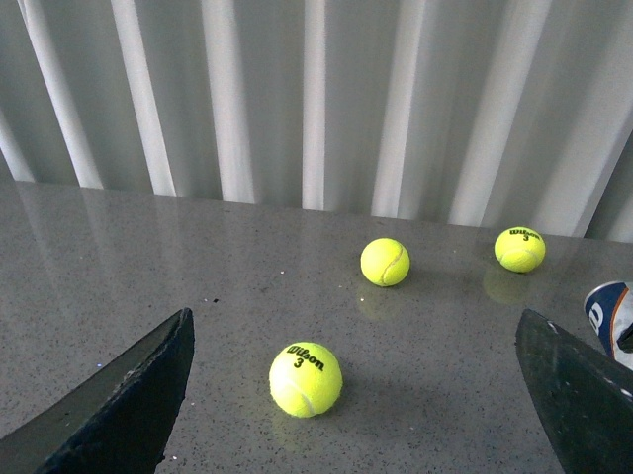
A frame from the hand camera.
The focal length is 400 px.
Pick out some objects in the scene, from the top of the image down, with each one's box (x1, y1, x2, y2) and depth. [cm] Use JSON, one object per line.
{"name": "yellow tennis ball", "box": [495, 227, 546, 273], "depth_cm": 57.8}
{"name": "yellow tennis ball", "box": [360, 238, 410, 286], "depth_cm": 52.3}
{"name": "blue and white can", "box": [585, 281, 633, 368], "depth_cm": 39.3}
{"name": "yellow tennis ball", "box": [269, 342, 343, 418], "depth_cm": 34.2}

